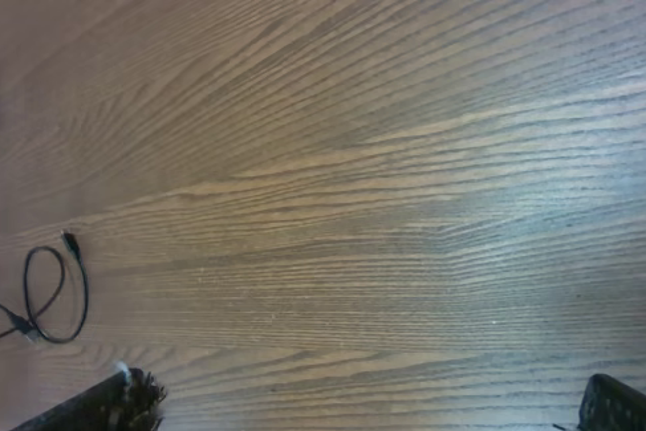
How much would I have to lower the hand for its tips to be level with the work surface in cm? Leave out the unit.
20.9

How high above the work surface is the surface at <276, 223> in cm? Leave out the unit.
0.0

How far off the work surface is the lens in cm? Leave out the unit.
28.9

